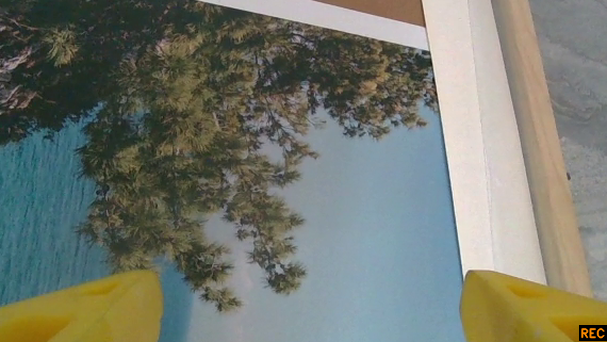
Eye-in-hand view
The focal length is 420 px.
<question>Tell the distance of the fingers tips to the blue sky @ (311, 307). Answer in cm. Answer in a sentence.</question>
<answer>That's about 10.2 centimeters.</answer>
